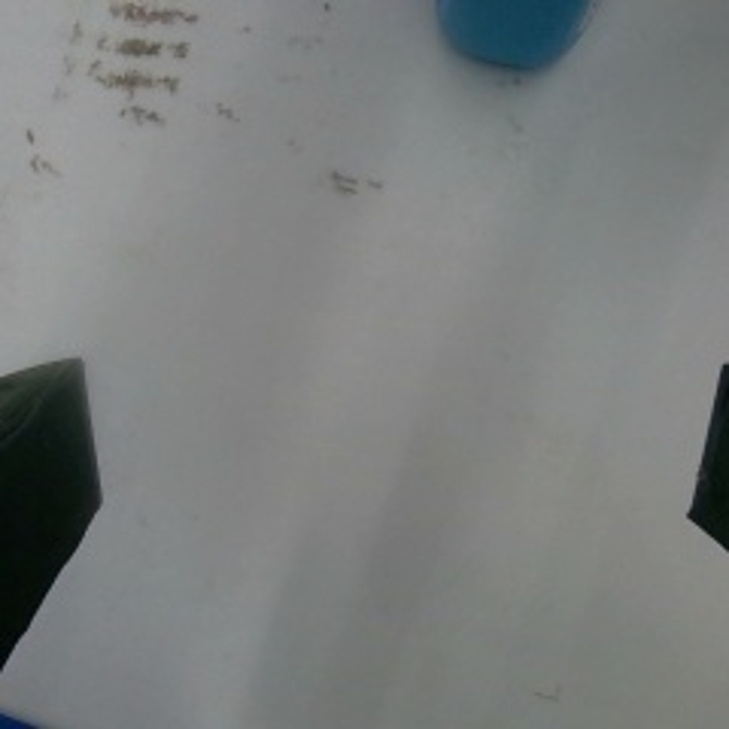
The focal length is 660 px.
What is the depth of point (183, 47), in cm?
21.0
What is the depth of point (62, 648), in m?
0.206
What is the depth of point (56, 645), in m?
0.206
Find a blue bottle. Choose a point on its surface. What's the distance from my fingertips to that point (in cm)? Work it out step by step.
Where the fingertips would meet: at (384, 408), depth ≈ 11.4 cm
Blue bottle: at (517, 34), depth ≈ 18.4 cm
Ahead = object depth − fingertip depth = 18.4 − 11.4 = 7.0 cm
Right of the fingertips ≈ 4.3 cm
Down from the fingertips ≈ -10.0 cm
Straight-line distance = √(ahead² + right² + down²) = √(7.0² + 4.3² + (-10.0)²) = 12.9 cm
